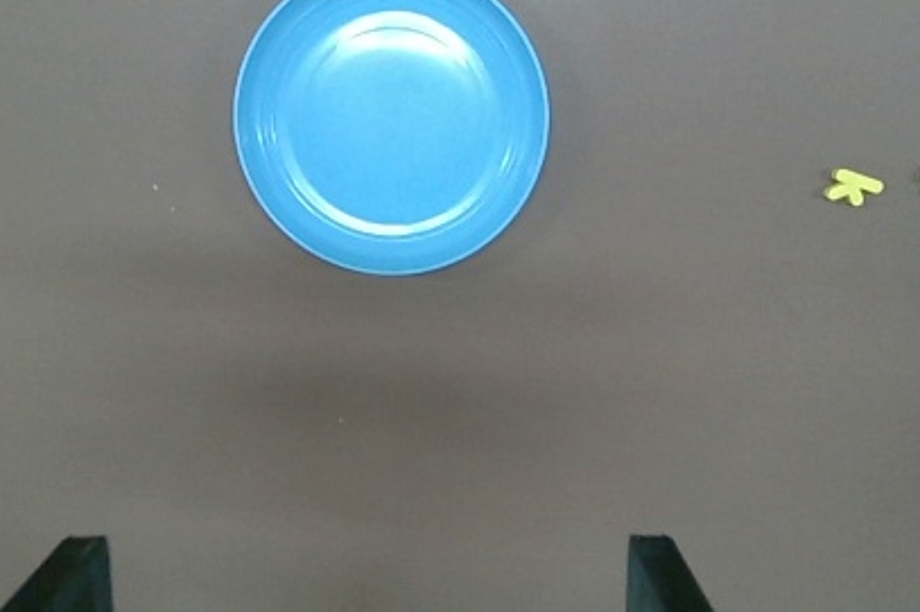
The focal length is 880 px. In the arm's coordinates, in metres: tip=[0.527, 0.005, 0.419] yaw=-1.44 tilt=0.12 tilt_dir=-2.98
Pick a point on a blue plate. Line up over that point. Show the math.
Blue plate: pixel (392, 111)
Going straight down, the gripper lands at: (409, 191)
Offset right in the image ~ -0.010 m
Offset up in the image ~ 0.052 m
Image right, in the arm's axes = (cos(yaw), sin(yaw)) = (cos(-1.44), sin(-1.44)) = (0.130, -0.991)
Image up, in the arm's axes = (-sin(yaw), cos(yaw)) = (0.991, 0.130)
Move = offset right * image right + offset up * image up = -0.010 * (0.130, -0.991) + 0.052 * (0.991, 0.130) = (0.050, 0.017) m
Goal = tip + move = (0.527, 0.005) + (0.050, 0.017) = (0.577, 0.022) m
Length of the move = sqrt(0.050**2 + 0.017**2) = 0.053 m
Already lined up (within 0.02 m)? 0.053 >= 0.02, so no
